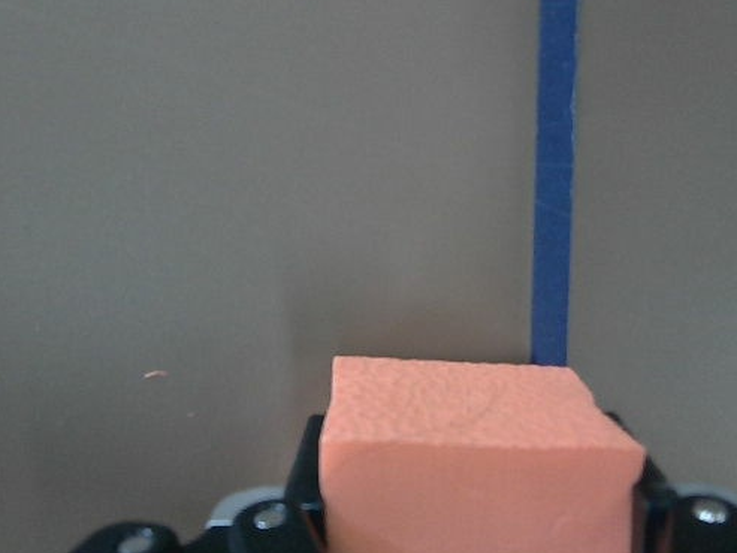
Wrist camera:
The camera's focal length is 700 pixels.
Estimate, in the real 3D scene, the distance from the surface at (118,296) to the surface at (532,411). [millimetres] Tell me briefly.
That's roughly 99 mm.

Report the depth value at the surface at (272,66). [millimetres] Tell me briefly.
Maybe 164 mm.

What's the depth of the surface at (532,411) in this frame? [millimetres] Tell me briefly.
134 mm.

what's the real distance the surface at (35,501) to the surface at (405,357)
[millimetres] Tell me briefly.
Straight line: 96 mm.

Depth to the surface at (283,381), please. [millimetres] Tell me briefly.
Depth: 173 mm.

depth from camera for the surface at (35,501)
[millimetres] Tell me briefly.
Around 173 mm.

